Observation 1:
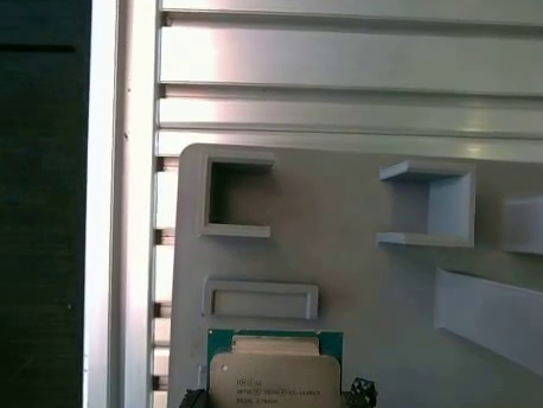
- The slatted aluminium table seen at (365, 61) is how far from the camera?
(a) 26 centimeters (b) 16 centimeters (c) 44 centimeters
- (a) 26 centimeters
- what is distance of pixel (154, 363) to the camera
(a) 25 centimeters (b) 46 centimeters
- (a) 25 centimeters
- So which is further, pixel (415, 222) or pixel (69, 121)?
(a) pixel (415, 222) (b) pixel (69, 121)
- (b) pixel (69, 121)
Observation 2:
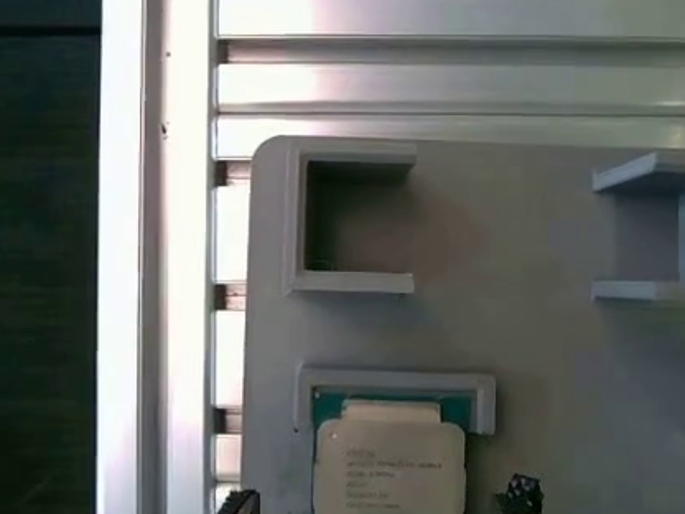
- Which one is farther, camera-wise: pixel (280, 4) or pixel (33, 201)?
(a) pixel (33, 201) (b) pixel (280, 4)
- (a) pixel (33, 201)
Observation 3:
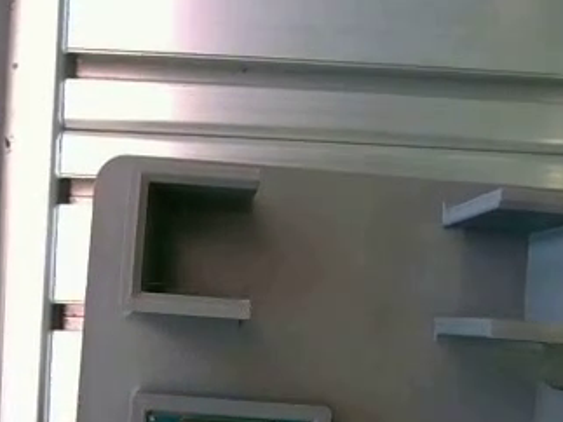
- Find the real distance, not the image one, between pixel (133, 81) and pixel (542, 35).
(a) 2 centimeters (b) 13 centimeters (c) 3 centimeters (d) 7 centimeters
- (b) 13 centimeters
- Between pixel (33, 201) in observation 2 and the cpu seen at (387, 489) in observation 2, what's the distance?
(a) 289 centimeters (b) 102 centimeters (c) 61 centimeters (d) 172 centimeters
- (b) 102 centimeters
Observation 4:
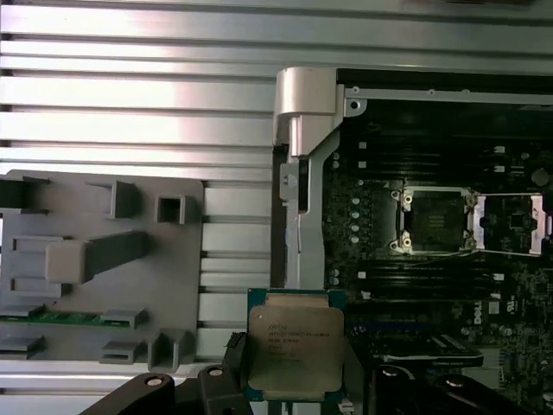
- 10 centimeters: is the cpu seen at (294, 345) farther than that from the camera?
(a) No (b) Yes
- (b) Yes
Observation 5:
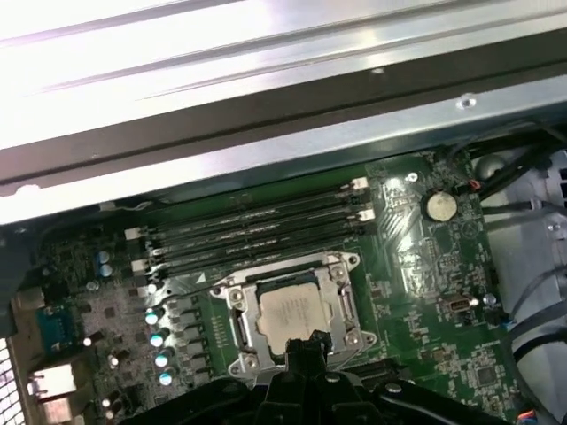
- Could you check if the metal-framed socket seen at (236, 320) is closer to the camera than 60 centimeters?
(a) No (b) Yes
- (b) Yes
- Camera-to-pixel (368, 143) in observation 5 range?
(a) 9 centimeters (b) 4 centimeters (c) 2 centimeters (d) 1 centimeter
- (a) 9 centimeters
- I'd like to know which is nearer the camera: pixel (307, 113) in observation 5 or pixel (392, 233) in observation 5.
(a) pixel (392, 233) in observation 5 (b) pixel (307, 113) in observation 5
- (b) pixel (307, 113) in observation 5
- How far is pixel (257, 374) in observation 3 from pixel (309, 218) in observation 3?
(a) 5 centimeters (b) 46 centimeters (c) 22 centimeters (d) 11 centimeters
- (a) 5 centimeters
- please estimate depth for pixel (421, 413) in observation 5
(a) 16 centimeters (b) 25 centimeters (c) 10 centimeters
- (c) 10 centimeters
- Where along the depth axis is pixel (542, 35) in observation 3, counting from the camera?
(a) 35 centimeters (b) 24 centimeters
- (b) 24 centimeters
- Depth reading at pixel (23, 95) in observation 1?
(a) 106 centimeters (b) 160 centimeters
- (a) 106 centimeters
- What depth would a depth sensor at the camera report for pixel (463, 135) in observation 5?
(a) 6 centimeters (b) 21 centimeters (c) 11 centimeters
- (b) 21 centimeters
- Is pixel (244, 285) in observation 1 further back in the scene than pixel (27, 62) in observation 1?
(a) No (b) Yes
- (a) No
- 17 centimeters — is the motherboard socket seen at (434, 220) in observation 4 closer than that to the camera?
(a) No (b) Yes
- (a) No
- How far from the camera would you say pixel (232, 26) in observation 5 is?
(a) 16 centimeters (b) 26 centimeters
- (b) 26 centimeters
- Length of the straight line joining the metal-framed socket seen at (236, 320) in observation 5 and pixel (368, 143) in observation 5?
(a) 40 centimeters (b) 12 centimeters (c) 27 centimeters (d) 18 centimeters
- (d) 18 centimeters
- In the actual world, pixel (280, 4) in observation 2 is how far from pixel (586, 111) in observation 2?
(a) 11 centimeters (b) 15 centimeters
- (a) 11 centimeters
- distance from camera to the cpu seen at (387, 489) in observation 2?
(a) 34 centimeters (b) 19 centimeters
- (b) 19 centimeters
